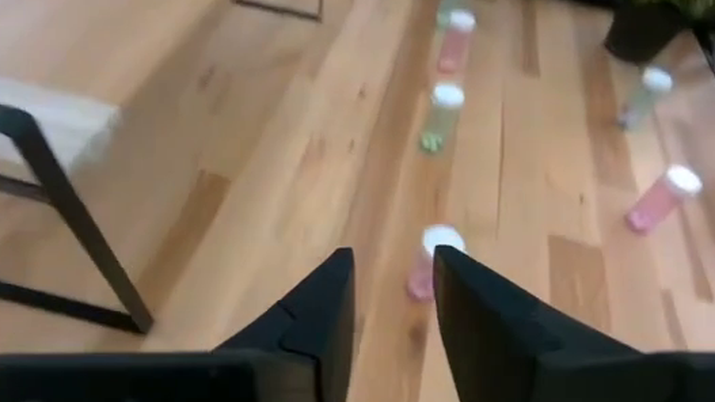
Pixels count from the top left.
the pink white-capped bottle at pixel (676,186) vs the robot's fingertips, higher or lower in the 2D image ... higher
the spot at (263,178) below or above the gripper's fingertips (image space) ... above
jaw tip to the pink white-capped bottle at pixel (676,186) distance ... 33.7 cm
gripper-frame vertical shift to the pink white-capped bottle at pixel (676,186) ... down by 5.9 cm
